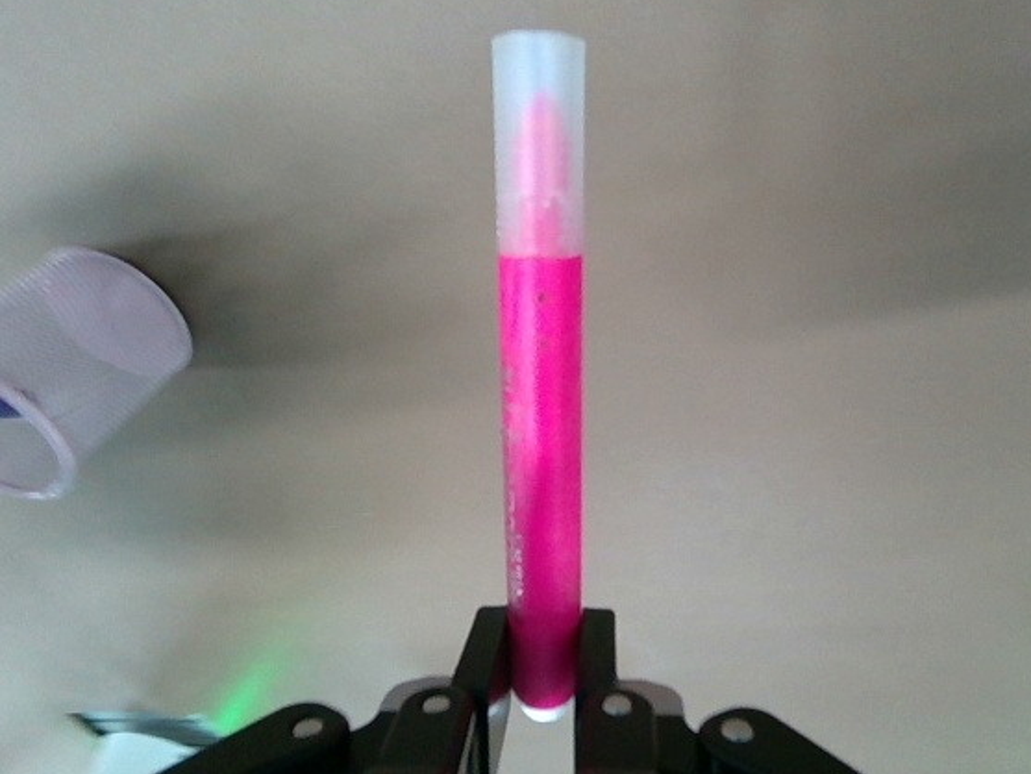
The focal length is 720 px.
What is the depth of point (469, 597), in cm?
50.8
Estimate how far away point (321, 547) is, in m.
0.501
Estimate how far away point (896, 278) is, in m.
0.300
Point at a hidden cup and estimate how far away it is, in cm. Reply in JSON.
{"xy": [76, 367], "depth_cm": 33.2}
